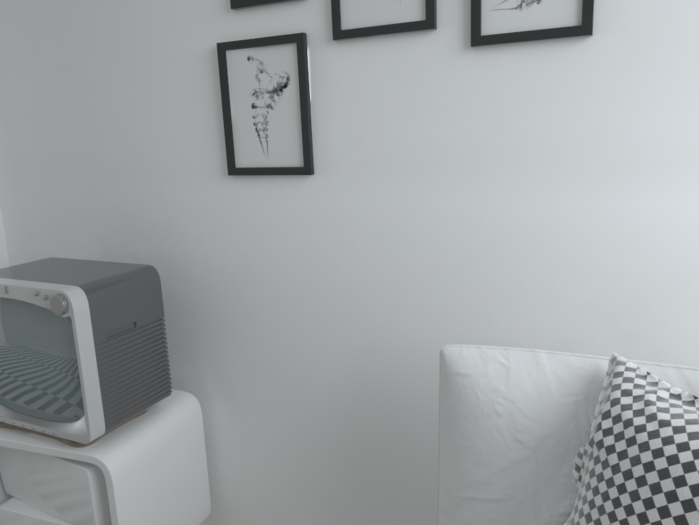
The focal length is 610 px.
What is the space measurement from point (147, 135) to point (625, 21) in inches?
44.9

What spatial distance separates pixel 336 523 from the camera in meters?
1.57

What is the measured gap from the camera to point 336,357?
1.47 metres

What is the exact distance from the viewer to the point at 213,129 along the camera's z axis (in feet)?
4.88

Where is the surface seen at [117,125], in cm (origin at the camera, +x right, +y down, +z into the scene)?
(-62, -37, 162)

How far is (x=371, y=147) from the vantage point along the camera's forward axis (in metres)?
1.32

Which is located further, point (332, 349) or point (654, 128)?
point (332, 349)

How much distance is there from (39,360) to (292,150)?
738 millimetres

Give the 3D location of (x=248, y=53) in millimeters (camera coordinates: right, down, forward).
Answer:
(-230, -477, 1384)

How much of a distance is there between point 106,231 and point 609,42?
53.3 inches

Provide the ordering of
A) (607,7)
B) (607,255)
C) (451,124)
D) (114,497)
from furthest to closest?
(114,497), (451,124), (607,255), (607,7)

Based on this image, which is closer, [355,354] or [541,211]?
[541,211]

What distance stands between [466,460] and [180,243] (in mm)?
947

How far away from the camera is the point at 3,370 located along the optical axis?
1.43 m

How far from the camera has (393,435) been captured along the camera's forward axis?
1.44m

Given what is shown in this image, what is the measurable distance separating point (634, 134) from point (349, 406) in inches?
34.2

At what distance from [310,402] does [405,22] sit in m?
0.91

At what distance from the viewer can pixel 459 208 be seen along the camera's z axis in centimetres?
126

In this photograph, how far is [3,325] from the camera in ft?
4.58

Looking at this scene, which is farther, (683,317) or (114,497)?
(114,497)

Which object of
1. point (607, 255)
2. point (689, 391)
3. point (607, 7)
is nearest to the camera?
point (689, 391)

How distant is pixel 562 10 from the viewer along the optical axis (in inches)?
42.9

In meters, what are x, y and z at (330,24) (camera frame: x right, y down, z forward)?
(-0.04, -0.51, 1.30)
